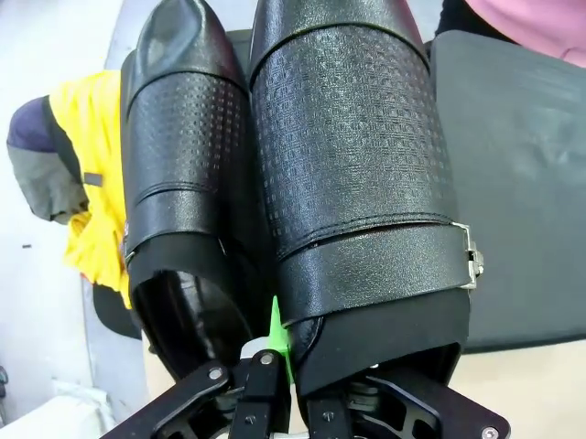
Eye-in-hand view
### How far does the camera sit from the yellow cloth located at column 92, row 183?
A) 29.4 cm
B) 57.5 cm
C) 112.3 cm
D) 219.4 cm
B) 57.5 cm

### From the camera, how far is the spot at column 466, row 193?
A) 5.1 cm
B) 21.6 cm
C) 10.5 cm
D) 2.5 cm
B) 21.6 cm

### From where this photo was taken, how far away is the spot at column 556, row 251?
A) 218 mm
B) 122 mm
A) 218 mm

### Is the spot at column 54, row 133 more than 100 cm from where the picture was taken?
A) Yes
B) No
B) No

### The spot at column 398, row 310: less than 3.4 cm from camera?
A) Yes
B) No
B) No

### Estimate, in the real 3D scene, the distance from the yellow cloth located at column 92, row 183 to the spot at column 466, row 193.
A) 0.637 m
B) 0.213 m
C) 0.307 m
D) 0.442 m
A) 0.637 m

